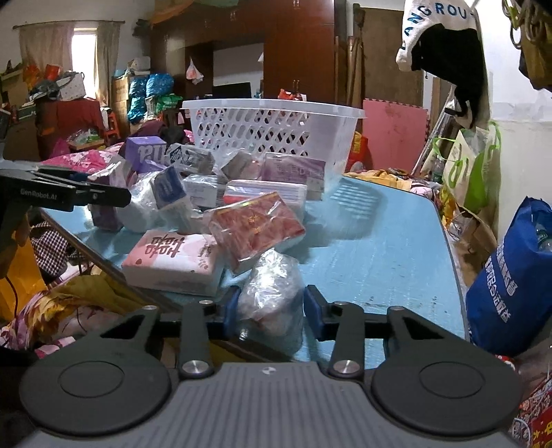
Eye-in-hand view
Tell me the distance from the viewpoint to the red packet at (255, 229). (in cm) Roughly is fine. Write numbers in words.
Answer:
eighteen centimetres
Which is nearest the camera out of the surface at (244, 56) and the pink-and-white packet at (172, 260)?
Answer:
the pink-and-white packet at (172, 260)
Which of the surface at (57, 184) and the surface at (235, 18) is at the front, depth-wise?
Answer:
the surface at (57, 184)
